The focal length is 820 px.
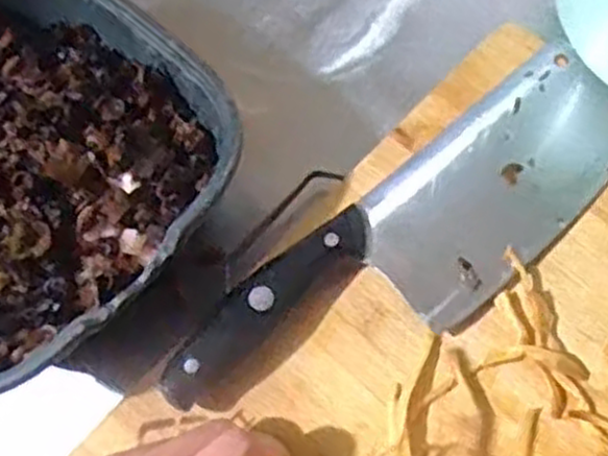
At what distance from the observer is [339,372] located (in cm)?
41.0

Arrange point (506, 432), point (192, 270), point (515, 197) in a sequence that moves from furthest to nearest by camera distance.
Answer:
point (192, 270), point (515, 197), point (506, 432)

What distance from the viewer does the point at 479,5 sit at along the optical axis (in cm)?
51.0

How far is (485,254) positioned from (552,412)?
84mm

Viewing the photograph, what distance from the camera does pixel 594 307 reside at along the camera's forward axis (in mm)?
409

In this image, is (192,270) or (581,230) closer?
(581,230)

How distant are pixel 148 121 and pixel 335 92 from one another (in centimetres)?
11.9

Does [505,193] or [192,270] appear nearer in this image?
[505,193]

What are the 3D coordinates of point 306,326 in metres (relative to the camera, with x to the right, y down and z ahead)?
(0.001, 0.050, 0.415)

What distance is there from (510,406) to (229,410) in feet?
0.449

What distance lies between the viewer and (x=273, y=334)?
1.338 ft

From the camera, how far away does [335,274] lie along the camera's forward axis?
416 mm

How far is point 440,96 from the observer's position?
0.453 metres

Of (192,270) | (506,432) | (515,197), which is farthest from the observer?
(192,270)

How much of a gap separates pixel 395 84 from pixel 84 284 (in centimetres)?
21.4

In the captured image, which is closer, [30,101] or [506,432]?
[506,432]

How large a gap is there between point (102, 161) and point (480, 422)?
0.745ft

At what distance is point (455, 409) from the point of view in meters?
0.395

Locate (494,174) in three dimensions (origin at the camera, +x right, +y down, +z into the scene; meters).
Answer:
(0.102, -0.028, 0.428)

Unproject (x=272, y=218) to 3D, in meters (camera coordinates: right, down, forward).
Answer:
(-0.017, -0.005, 0.457)

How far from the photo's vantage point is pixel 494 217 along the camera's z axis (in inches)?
16.54

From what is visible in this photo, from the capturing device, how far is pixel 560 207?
0.425 metres

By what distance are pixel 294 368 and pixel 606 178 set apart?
0.641 ft
